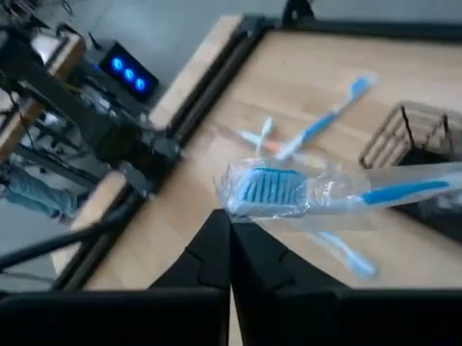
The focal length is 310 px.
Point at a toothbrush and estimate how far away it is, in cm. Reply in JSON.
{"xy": [363, 83], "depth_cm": 44.5}
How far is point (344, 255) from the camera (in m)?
0.361
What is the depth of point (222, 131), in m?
0.591
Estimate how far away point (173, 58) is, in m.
2.657
